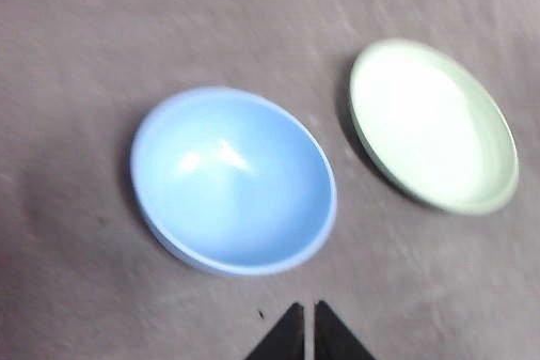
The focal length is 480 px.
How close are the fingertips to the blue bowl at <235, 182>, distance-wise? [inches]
9.9 inches.
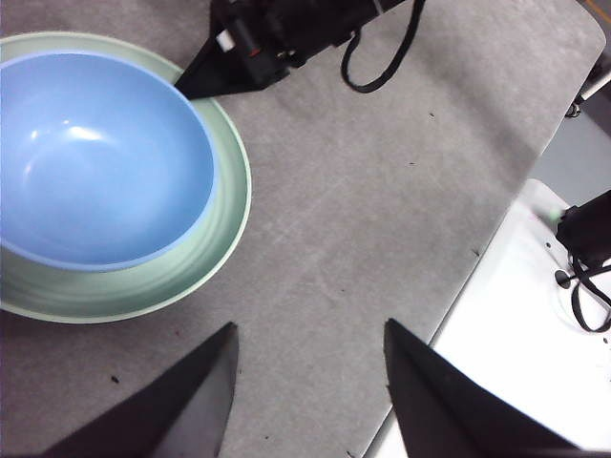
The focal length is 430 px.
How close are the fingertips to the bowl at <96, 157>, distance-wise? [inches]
9.0 inches.
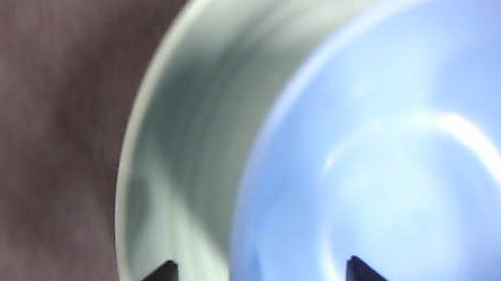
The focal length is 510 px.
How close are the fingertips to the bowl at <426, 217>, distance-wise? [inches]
3.0 inches.
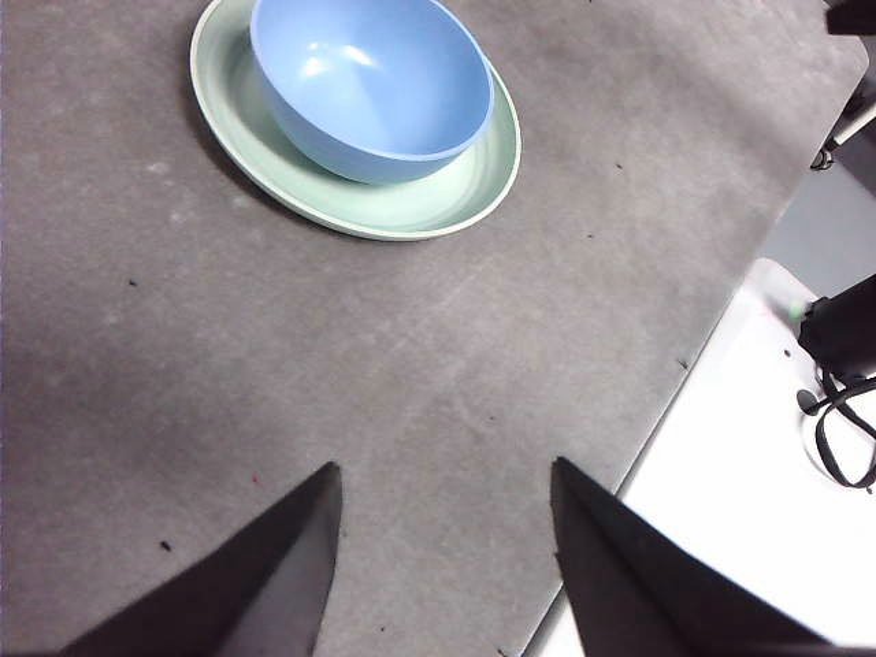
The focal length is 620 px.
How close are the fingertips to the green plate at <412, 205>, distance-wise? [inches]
10.9 inches.
